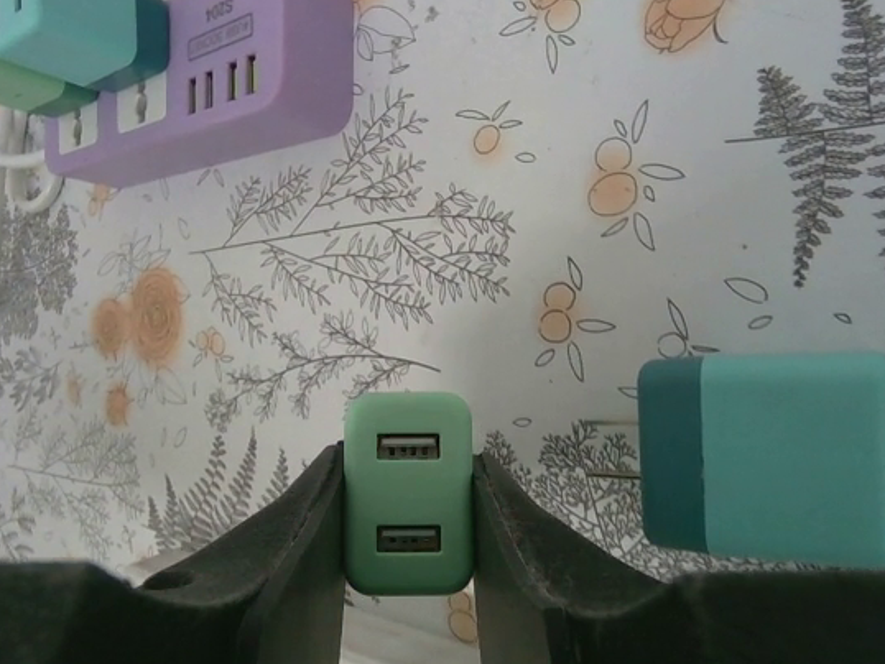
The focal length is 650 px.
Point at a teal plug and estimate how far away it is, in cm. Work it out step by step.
Position in the image: (407, 442)
Edges: (408, 393), (408, 594)
Apparent size = 594 - 393 = 201 px
Physical size ~ 3.9 cm
Depth = focal length * physical size / apparent size = 650 * 3.9 / 201 = 12.6 cm
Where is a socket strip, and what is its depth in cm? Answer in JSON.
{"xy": [257, 81], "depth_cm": 20.0}
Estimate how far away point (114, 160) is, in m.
0.258
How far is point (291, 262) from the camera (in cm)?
23.8
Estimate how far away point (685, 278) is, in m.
0.156
